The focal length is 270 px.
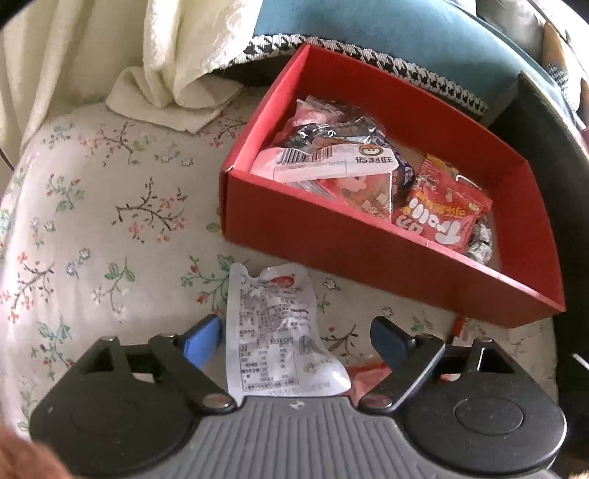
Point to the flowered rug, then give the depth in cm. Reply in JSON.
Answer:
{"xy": [110, 228], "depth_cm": 15.9}

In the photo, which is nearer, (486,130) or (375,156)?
(375,156)

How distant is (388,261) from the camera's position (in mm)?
152

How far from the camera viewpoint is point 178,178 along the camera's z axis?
187 millimetres

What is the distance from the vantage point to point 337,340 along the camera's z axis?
0.170 metres

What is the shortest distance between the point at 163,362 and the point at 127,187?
15.5cm

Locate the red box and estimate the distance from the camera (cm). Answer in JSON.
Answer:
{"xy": [331, 243], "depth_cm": 15.0}

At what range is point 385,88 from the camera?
22.0cm

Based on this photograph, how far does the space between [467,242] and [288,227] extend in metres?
0.149

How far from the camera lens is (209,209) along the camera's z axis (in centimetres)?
18.4

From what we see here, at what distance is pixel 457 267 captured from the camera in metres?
0.136

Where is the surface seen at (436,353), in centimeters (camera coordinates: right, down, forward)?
(4.8, 3.3, 8.1)

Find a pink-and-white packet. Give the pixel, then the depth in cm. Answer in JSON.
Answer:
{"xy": [331, 162], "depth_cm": 13.9}

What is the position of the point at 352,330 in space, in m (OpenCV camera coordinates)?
(0.037, 0.049, 0.176)

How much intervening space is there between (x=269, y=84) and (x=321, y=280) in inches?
8.78

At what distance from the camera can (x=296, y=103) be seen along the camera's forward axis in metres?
0.234

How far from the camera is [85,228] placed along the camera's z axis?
0.153 m

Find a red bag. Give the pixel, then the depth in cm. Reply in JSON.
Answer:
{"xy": [441, 217], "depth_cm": 20.5}

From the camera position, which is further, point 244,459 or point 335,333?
point 335,333

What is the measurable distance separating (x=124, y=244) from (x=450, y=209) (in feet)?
0.821

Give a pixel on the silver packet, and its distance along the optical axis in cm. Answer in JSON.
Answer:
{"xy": [278, 331], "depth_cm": 14.8}

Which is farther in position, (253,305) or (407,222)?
(407,222)
